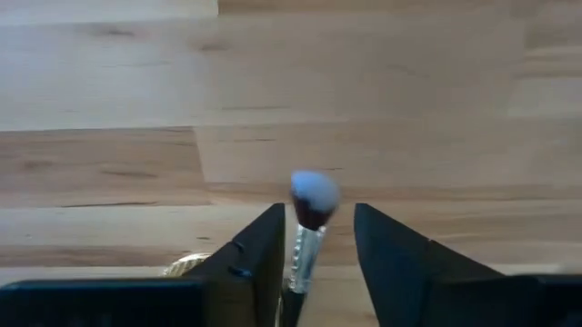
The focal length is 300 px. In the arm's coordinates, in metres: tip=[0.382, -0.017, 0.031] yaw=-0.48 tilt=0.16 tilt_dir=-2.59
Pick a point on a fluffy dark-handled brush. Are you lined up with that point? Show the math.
Fluffy dark-handled brush: pixel (314, 187)
Spot straight below the gripper: (326, 168)
Gap right in the picture ≈ -0.006 m
Gap up in the picture ≈ -0.010 m
Picture right, in the arm's axes = (cos(yaw), sin(yaw)) = (cos(-0.48), sin(-0.48)) = (0.887, -0.462)
Picture up, in the arm's axes = (-sin(yaw), cos(yaw)) = (0.462, 0.887)
Move = gap right * picture right + gap up * picture up = -0.006 * (0.887, -0.462) + (-0.010) * (0.462, 0.887) = (-0.010, -0.006) m
New position = tip + move = (0.382, -0.017) + (-0.010, -0.006) = (0.372, -0.023) m
Length of the move = sqrt((-0.010)^2 + (-0.006)^2) = 0.012 m
Lined up (within 0.02 m)? 0.012 < 0.02, so yes
